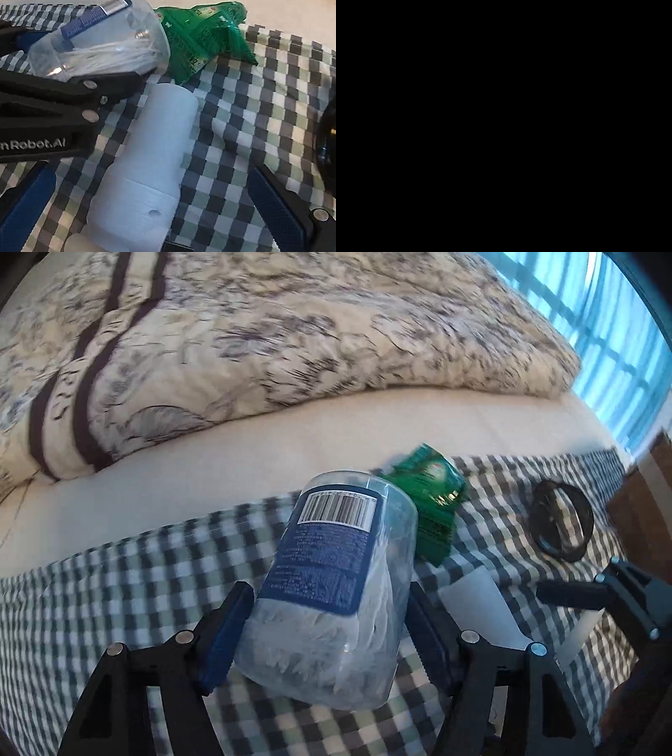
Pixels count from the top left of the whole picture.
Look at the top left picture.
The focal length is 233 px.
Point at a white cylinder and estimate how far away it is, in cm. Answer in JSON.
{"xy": [148, 164], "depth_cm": 11.1}
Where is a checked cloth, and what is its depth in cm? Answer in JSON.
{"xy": [265, 89], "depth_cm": 15.0}
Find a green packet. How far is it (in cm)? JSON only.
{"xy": [198, 32], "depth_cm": 14.7}
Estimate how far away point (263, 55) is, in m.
0.16
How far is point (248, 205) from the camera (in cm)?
11.6
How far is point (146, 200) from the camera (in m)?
0.10
